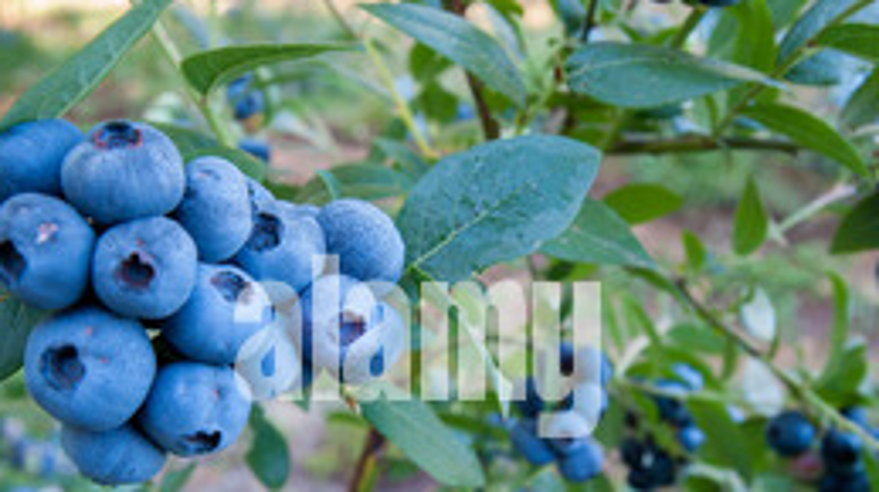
Tell me the distance between the cluster of blueberries at (174, 290) and the blueberry at (89, 368).
-> 1.3 centimeters
Compute the depth of the cluster of blueberries at (174, 290) in camera coordinates.
[A] 24.9 centimeters
[B] 11.5 centimeters
-> B
Set the gripper width for the blueberry at (89, 368): how wide is it?
-> 1.5 centimeters
What's the camera's distance to the blueberry at (89, 368)?
[A] 17.3 centimeters
[B] 11.5 centimeters
-> B
